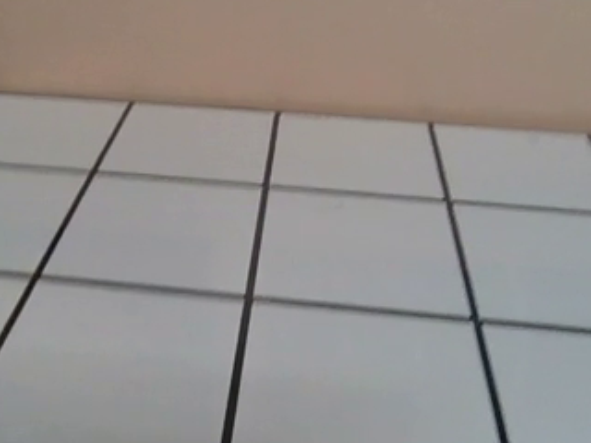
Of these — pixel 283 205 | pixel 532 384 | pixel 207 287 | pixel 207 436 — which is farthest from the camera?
pixel 283 205

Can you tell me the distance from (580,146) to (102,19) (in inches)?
12.35

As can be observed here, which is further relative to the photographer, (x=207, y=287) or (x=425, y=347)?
(x=207, y=287)

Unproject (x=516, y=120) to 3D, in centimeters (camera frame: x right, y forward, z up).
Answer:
(14.3, 50.0, 6.5)

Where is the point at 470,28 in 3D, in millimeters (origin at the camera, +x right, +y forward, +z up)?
(106, 469, 118)

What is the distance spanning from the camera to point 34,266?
0.334 meters

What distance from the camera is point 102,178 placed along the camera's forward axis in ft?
1.341

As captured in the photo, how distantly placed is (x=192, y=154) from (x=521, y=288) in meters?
0.201

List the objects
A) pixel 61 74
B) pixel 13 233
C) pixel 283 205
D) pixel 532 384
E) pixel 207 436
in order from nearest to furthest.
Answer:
pixel 207 436 < pixel 532 384 < pixel 13 233 < pixel 283 205 < pixel 61 74

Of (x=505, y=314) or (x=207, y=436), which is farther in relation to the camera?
(x=505, y=314)

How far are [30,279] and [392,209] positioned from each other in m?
0.192

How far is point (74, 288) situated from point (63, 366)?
5.0 centimetres

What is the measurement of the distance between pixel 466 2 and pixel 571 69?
0.081 m

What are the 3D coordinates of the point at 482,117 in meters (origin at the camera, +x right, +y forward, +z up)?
(0.121, 0.500, 0.068)

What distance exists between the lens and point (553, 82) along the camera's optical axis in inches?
19.15

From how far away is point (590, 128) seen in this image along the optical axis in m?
0.503

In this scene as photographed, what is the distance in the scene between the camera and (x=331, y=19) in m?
0.467

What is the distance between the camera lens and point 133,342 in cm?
29.8

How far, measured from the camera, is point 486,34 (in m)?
0.471

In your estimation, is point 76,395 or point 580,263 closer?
point 76,395

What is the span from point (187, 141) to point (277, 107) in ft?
0.249

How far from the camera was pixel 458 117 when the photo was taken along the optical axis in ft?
1.640

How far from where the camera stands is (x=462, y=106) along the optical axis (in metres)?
0.496
